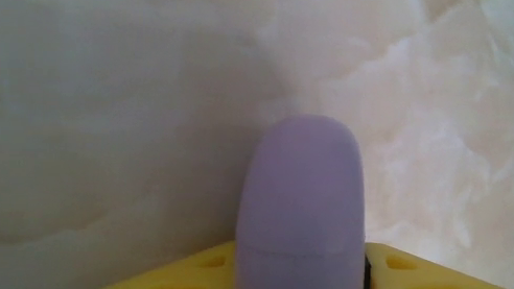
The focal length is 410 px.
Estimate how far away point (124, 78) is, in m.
0.076
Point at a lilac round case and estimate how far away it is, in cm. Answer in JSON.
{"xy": [300, 230], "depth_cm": 6.0}
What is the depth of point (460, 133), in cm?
15.0
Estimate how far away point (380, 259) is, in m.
0.077
